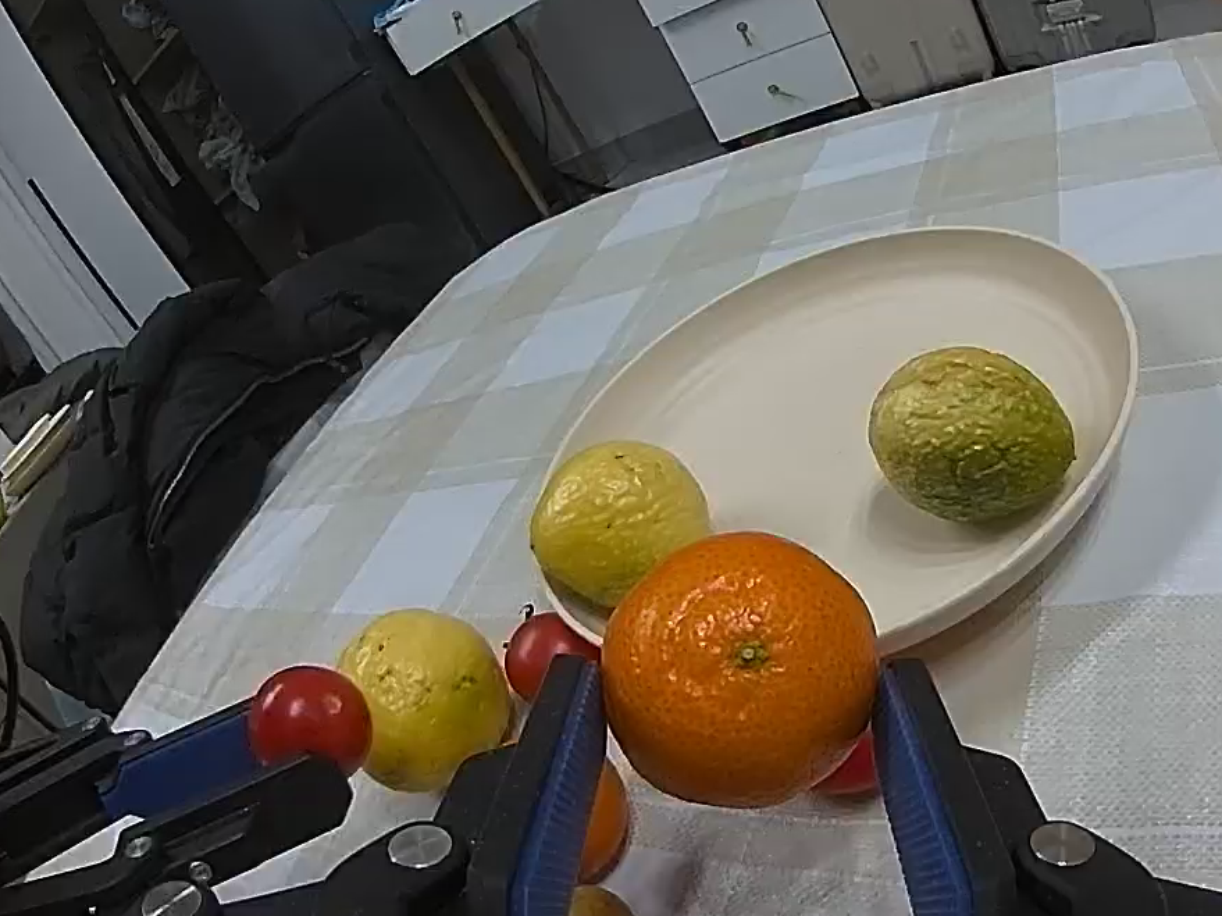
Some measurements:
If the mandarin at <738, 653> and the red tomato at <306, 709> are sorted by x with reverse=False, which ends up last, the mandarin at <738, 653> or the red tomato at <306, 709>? the mandarin
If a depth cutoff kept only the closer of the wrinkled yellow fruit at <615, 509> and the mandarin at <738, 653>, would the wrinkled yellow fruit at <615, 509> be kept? no
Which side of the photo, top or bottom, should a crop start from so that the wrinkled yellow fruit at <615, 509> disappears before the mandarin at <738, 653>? top
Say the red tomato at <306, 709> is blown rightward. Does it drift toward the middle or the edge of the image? the middle
